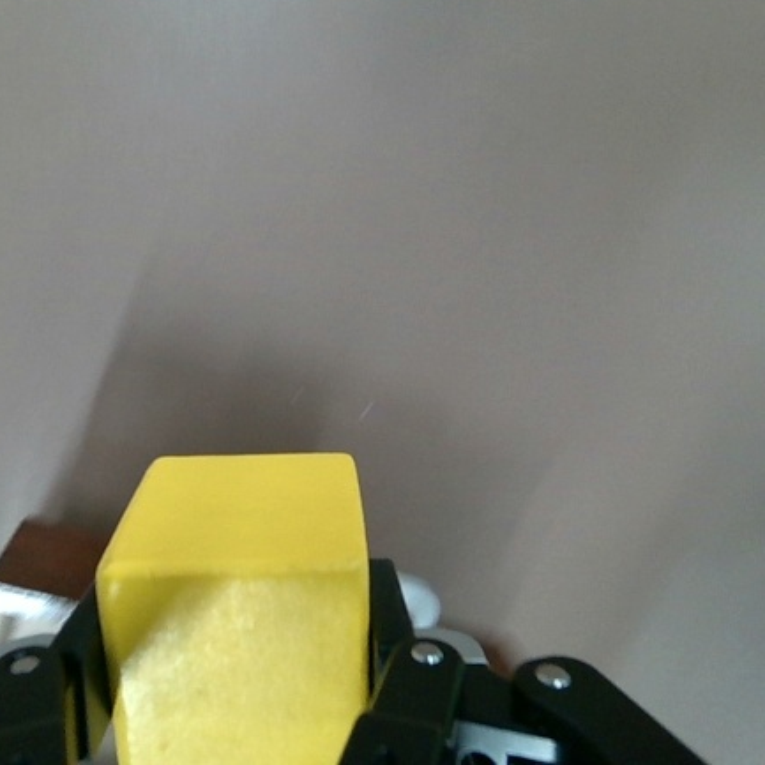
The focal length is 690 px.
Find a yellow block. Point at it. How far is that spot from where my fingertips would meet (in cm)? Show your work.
Where the fingertips would meet: pixel (247, 592), depth ≈ 16.4 cm
Yellow block: pixel (230, 575), depth ≈ 12.0 cm
Forward = object depth - fingertip depth = 12.0 - 16.4 = -4.4 cm
Right of the fingertips ≈ 0.0 cm
Down from the fingertips ≈ -1.9 cm
Total distance = sqrt(forward^2 + right^2 + down^2) = sqrt((-4.4)^2 + 0.0^2 + (-1.9)^2) = 4.8 cm
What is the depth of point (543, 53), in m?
0.47
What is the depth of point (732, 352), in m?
0.54
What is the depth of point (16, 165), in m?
0.46
